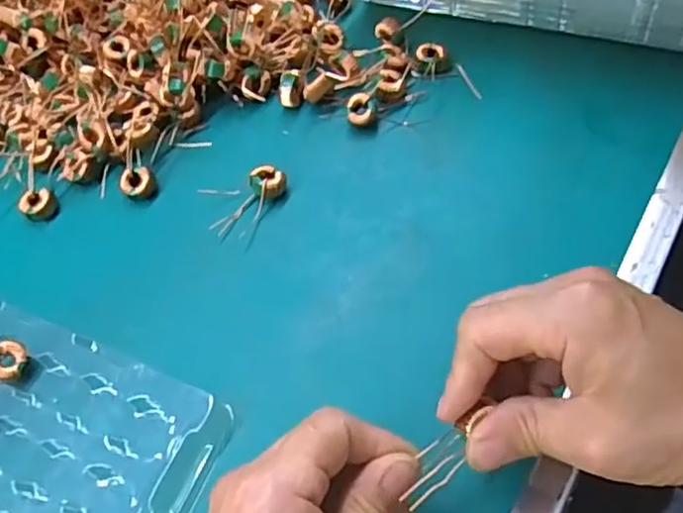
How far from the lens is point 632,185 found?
1.245ft

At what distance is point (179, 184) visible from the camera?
42.5 cm

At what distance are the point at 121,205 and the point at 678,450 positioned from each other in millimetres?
339

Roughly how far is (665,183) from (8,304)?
38.9 cm

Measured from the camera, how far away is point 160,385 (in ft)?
1.114

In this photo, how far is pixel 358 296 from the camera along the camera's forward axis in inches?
14.81

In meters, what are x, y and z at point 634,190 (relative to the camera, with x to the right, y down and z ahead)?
(0.169, -0.038, 0.378)

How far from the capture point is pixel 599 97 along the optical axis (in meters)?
0.422

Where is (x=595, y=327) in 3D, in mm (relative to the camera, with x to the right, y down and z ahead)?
(90, 25, 233)

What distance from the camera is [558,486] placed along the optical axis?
0.297 metres

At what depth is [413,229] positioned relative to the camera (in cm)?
39.1

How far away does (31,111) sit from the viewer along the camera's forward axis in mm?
456

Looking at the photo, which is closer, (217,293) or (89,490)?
(89,490)

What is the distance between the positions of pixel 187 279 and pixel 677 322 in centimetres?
26.0

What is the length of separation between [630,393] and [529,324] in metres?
0.041

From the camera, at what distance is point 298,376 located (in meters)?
0.356

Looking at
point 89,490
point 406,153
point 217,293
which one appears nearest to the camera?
point 89,490

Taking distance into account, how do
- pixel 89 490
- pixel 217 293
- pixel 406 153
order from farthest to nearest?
pixel 406 153 > pixel 217 293 > pixel 89 490

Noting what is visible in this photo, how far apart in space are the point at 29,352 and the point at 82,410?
0.143ft

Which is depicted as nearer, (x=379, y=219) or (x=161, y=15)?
(x=379, y=219)

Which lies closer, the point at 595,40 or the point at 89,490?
the point at 89,490

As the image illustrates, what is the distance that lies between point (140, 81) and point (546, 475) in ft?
1.177

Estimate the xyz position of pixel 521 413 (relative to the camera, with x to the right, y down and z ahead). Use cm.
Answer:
(7.2, 6.3, 26.2)
